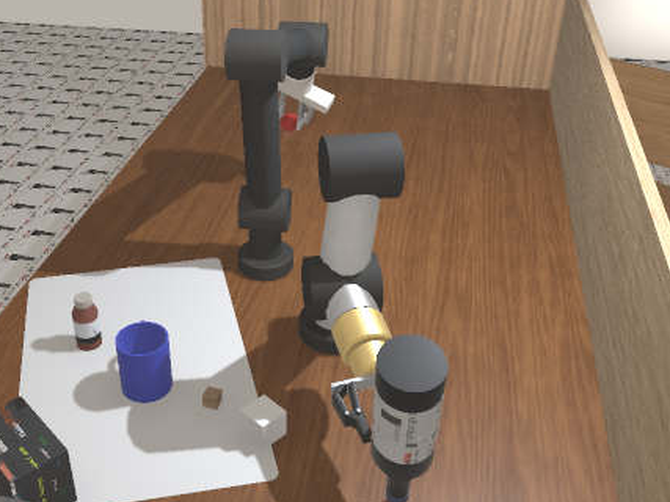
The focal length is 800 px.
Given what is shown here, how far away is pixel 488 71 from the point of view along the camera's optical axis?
2377mm

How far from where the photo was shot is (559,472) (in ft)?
3.872

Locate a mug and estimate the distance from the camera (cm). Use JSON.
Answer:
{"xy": [145, 371], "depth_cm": 120.5}

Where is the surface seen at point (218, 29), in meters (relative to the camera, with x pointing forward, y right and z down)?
(2.424, -0.358, -0.690)

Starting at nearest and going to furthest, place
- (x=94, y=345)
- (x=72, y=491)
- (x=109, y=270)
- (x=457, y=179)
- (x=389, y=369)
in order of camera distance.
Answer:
(x=389, y=369) < (x=72, y=491) < (x=94, y=345) < (x=109, y=270) < (x=457, y=179)

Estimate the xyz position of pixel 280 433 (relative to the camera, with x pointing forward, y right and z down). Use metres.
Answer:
(1.192, -0.082, 0.269)

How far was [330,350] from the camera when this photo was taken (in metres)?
1.353

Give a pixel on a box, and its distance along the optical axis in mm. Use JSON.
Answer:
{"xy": [22, 457], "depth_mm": 1007}

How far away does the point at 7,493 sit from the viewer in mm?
1008

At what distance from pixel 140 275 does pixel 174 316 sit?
0.496 feet

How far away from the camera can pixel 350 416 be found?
1002mm

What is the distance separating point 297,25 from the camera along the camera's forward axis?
4.878 ft

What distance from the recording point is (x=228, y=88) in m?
2.340

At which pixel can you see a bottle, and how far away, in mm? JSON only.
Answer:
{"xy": [87, 322], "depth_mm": 1301}

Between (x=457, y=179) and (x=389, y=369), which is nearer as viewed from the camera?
(x=389, y=369)

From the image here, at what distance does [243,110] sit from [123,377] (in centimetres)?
47.8

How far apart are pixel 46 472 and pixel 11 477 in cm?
4.7

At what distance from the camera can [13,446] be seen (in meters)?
1.021

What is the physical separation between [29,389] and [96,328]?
148 millimetres

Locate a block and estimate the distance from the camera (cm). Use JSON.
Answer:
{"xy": [262, 422], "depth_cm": 115.6}

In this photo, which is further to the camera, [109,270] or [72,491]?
[109,270]
